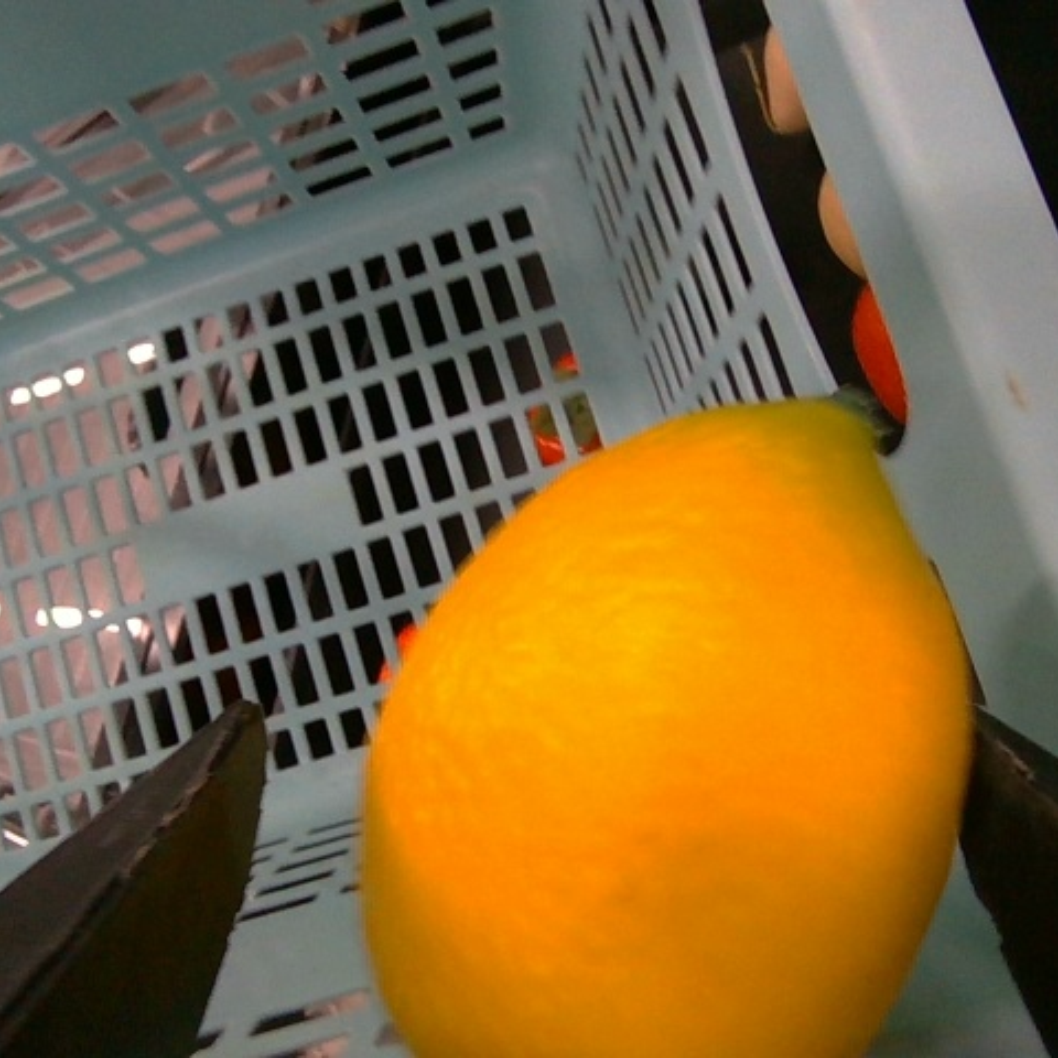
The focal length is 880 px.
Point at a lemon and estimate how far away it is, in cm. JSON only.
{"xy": [668, 726], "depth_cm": 7.5}
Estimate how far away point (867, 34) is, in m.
0.116
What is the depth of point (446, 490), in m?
0.341
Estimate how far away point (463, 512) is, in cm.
33.0
